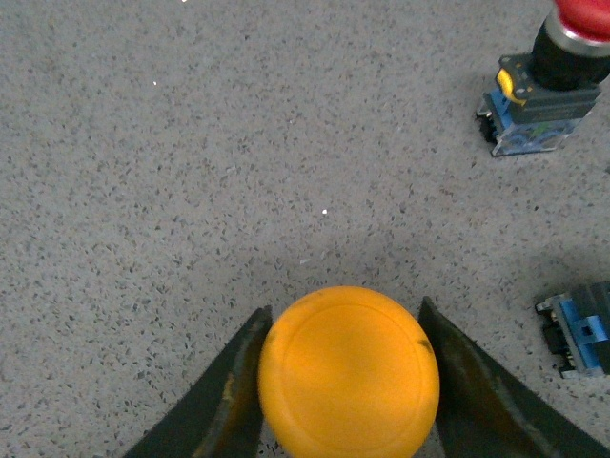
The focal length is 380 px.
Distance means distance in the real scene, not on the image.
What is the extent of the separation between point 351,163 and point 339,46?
3.47 inches

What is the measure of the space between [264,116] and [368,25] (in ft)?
0.319

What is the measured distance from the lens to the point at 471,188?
18.5 centimetres

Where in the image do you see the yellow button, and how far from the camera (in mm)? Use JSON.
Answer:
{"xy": [348, 373], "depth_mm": 76}

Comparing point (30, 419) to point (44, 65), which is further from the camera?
point (44, 65)

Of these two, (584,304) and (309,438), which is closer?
(309,438)

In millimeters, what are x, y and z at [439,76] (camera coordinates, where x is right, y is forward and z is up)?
(78, 218, 91)

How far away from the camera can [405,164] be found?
19.2 centimetres

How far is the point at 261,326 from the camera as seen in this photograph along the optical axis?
0.279 feet

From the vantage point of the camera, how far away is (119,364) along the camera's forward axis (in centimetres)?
15.3

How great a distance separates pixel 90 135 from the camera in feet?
0.677

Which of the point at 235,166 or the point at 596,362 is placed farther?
the point at 235,166

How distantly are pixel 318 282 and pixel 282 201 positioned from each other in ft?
0.146

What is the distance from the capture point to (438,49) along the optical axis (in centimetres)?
22.7

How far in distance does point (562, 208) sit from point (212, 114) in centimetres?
18.5

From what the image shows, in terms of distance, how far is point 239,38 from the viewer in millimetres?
238

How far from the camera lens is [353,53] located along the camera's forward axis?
22.9cm

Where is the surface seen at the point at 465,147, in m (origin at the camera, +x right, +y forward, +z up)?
(0.083, 0.196, 0.045)
